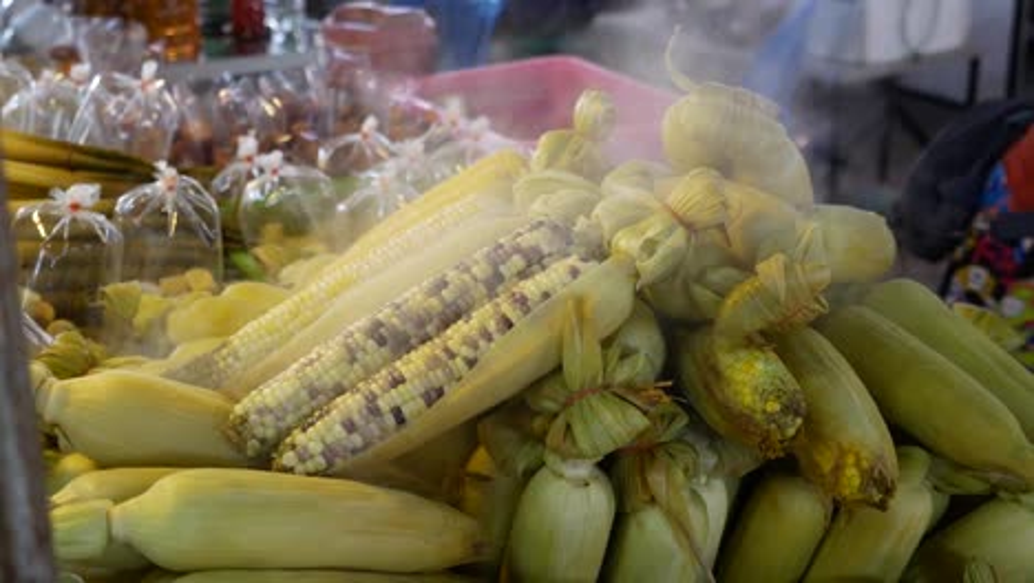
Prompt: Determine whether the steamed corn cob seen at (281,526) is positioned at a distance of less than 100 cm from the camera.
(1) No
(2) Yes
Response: (2) Yes

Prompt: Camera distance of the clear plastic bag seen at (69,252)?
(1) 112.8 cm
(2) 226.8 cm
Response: (1) 112.8 cm

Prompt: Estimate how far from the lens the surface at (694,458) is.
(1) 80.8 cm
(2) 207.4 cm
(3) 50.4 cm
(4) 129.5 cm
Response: (1) 80.8 cm

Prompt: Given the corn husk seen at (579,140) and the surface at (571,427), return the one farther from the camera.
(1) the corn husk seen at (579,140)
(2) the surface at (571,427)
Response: (1) the corn husk seen at (579,140)

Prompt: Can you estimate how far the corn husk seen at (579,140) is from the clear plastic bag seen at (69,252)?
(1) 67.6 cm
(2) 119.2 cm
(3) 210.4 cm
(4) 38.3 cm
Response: (4) 38.3 cm

